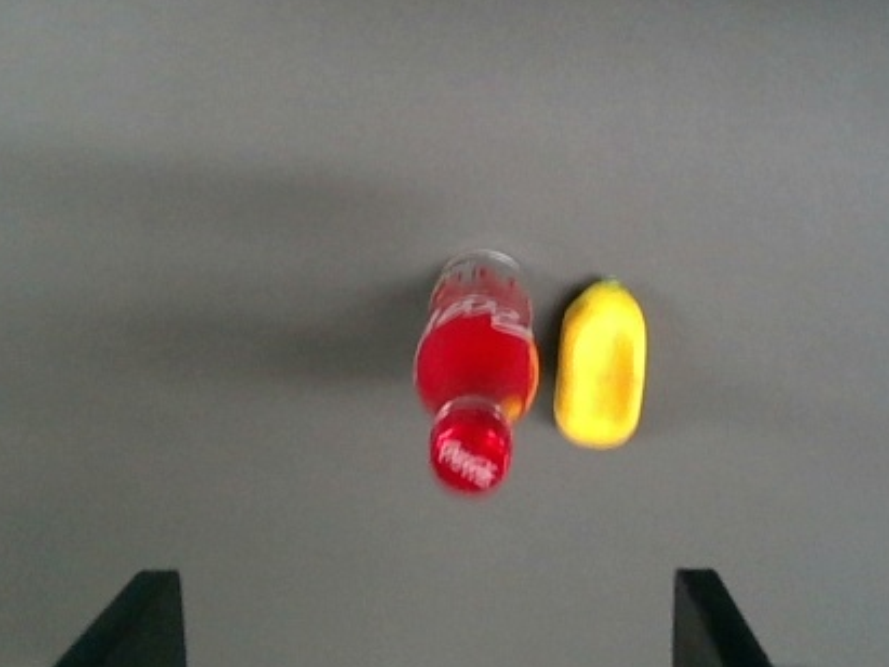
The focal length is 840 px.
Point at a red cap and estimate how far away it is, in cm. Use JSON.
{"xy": [472, 440], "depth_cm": 27.4}
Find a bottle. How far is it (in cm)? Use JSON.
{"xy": [476, 351], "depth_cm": 31.8}
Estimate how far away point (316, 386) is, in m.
0.459
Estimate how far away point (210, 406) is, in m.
0.463
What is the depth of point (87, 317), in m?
0.449
